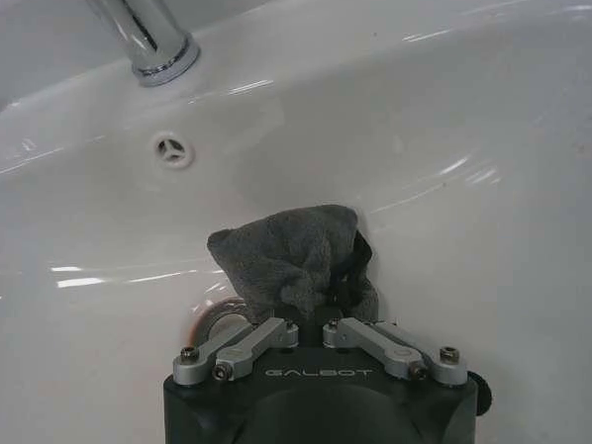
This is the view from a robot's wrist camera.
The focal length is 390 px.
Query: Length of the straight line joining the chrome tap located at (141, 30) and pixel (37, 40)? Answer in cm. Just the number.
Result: 11.8
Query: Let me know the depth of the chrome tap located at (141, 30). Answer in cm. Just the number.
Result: 23.2
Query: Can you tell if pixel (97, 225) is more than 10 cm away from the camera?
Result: Yep.
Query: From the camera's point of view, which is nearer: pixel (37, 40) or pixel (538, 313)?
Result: pixel (538, 313)
